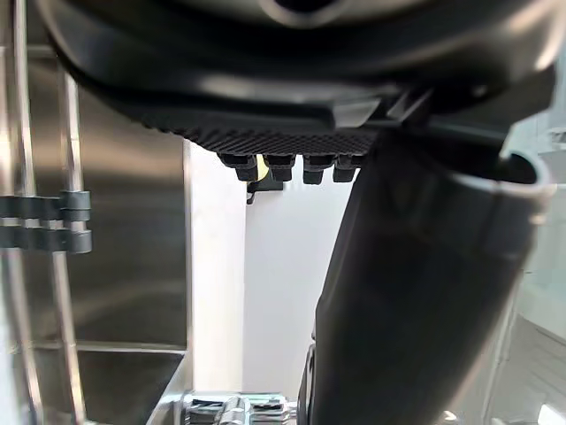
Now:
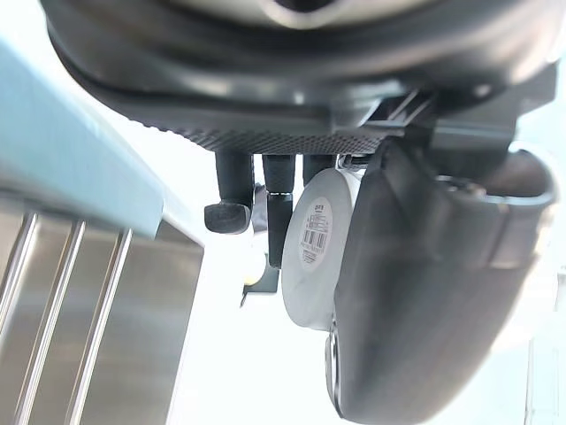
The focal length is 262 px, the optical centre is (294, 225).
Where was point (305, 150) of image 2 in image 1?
on the gripper
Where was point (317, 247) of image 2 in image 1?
out of view
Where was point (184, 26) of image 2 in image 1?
on the gripper
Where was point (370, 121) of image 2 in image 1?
on the gripper
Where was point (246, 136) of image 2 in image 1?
on the gripper
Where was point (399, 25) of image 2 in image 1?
on the gripper
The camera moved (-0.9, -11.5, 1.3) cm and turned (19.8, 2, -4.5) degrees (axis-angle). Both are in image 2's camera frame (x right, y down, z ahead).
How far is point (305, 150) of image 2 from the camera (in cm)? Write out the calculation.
Same point in image 1: it moves with the camera, so can't triangulate
Depth by eye ≈ 8.9 cm
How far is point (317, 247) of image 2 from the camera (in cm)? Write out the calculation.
Same point in image 1: out of view, so can't triangulate
Depth by eye ≈ 9.1 cm
